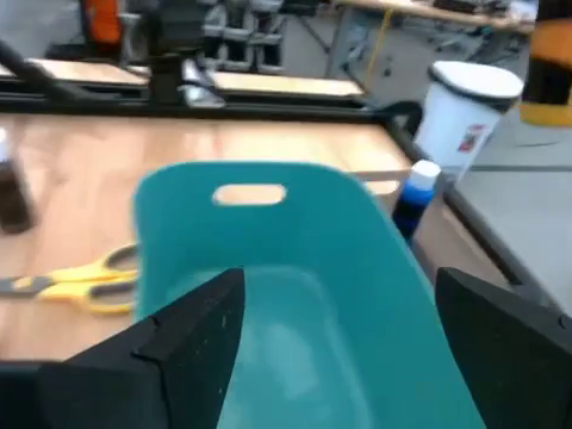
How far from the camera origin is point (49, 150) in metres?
0.49

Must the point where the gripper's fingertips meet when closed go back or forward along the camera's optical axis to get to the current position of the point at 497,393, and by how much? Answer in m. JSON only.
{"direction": "back", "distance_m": 0.032}

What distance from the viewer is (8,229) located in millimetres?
376

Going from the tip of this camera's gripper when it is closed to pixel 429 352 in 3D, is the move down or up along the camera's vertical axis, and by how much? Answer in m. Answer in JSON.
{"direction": "down", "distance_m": 0.066}

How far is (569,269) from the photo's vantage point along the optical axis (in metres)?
1.78

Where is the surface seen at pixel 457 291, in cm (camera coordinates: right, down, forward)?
(4.2, 1.9, 9.2)

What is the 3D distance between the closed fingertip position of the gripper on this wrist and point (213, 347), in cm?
4.2

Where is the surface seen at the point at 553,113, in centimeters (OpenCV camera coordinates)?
(14.0, -5.3, 19.4)

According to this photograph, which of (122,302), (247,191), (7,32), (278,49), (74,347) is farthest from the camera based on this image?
(7,32)

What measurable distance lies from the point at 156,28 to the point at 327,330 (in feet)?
1.40

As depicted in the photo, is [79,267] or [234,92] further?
[234,92]

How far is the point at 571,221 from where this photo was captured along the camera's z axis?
6.926 feet

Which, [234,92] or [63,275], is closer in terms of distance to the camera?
[63,275]

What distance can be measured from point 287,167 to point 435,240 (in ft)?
0.79

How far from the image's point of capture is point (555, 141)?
2949mm

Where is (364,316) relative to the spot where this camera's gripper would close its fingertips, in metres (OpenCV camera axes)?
(0.048, 0.063, 0.198)

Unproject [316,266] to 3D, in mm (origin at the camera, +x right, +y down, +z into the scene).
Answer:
(30, 51, 377)

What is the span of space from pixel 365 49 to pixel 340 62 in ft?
3.21

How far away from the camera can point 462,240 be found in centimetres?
47.7

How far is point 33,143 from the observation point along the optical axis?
0.49m

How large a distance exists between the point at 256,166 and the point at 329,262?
0.12 m

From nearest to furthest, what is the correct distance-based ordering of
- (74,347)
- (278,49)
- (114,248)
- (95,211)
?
(74,347) → (114,248) → (95,211) → (278,49)

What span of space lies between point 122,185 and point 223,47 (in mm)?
1856

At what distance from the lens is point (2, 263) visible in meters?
0.35

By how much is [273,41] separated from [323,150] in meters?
1.77

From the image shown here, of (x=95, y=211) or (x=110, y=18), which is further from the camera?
(x=110, y=18)

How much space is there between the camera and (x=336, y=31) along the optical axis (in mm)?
2504
